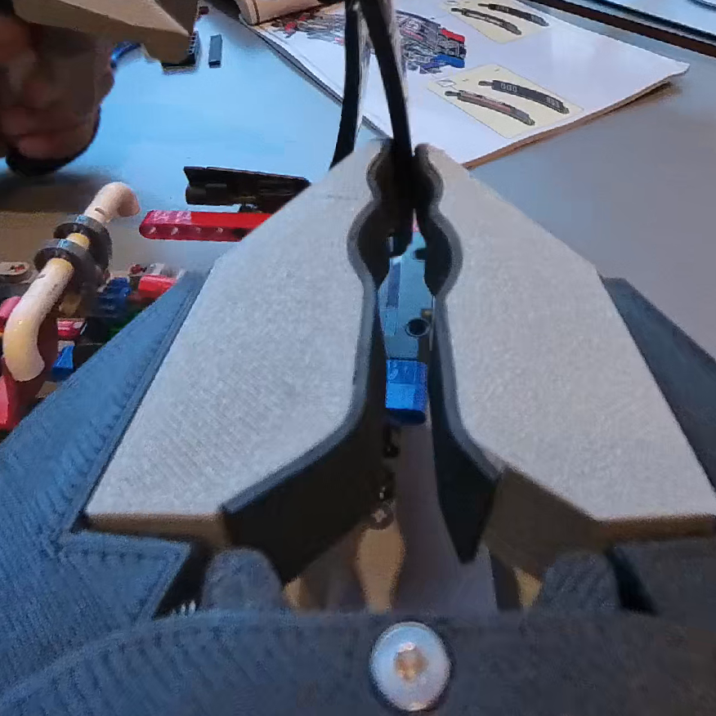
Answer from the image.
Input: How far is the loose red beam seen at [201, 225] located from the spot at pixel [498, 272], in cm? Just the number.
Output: 14.7
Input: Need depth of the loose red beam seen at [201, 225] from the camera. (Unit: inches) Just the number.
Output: 8.6
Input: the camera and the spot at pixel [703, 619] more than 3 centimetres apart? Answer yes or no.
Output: Yes
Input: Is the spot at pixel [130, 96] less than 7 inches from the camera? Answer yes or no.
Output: No
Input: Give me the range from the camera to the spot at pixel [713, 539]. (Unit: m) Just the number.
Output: 0.066
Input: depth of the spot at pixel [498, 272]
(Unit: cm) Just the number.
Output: 9.5
